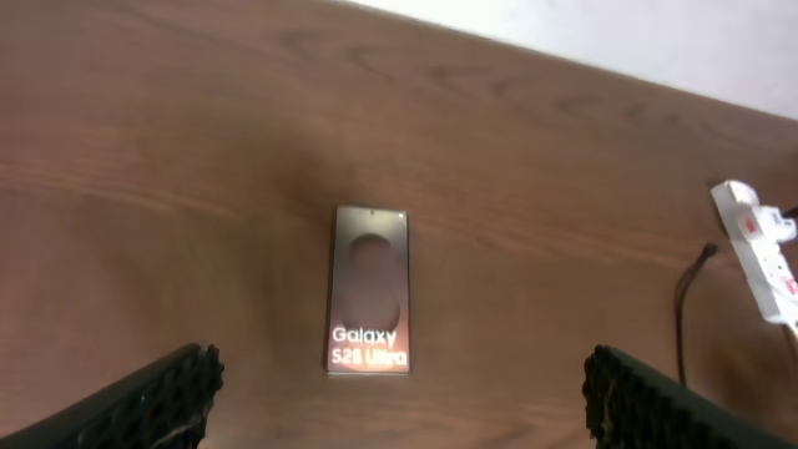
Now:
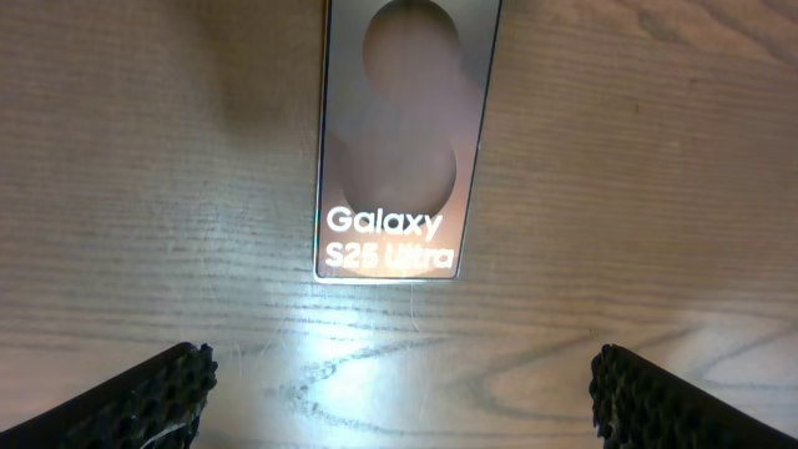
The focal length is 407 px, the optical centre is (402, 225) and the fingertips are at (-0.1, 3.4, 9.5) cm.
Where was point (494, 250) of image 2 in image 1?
[431, 359]
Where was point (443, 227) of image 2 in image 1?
[397, 339]
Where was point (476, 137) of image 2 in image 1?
[407, 292]
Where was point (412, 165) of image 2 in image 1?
[376, 306]
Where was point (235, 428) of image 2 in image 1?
out of view
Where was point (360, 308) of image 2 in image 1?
[353, 406]
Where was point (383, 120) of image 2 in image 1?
[359, 283]
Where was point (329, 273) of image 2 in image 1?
[334, 368]
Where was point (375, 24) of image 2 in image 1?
[354, 243]
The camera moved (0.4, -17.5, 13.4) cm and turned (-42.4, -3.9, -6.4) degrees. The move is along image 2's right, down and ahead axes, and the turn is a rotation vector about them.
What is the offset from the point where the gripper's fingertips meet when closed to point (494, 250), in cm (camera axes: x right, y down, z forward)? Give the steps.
In image 1: (431, 359)
Lens distortion: small
With the camera's turn undone = (431, 359) rotated by (42.4, 3.9, 6.4) degrees = (464, 47)
Shift in y = 47 - 250 = -203 px
Pixels from centre = 47 - 225 = -178 px
Depth = (focal length * move down - pixels from centre * move ahead) / shift = (407 * (-17.5) - (-178) * 13.4) / (-203) = (-7122.5 - (-2385.2)) / (-203) = -4737.3 / (-203) = 23.3 cm
Right of the camera = (x - centre x) * depth / focal length = (494 - 402) * 23.3 / 407 = 5.3 cm
Down from the camera = (y - centre y) * depth / focal length = (250 - 225) * 23.3 / 407 = 1.4 cm
Offset = (right, down, depth) - fingertips = (5.3, 1.4, 23.3) - (-0.1, 3.4, 9.5) = (5.4, -2.0, 13.8) cm
Would the fingertips close on that exact spot? no
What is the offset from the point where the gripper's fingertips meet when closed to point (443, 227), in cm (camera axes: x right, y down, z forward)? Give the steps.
In image 1: (397, 339)
Lens distortion: small
With the camera's turn undone = (397, 339) rotated by (42.4, 3.9, 6.4) degrees = (432, 21)
Shift in y = 21 - 227 = -206 px
Pixels from centre = 21 - 225 = -204 px
Depth = (focal length * move down - pixels from centre * move ahead) / shift = (407 * (-17.5) - (-204) * 13.4) / (-206) = (-7122.5 - (-2733.6)) / (-206) = -4388.9 / (-206) = 21.3 cm
Right of the camera = (x - centre x) * depth / focal length = (443 - 402) * 21.3 / 407 = 2.1 cm
Down from the camera = (y - centre y) * depth / focal length = (227 - 225) * 21.3 / 407 = 0.1 cm
Offset = (right, down, depth) - fingertips = (2.1, 0.1, 21.3) - (-0.1, 3.4, 9.5) = (2.2, -3.3, 11.8) cm
Would the fingertips close on that exact spot? no
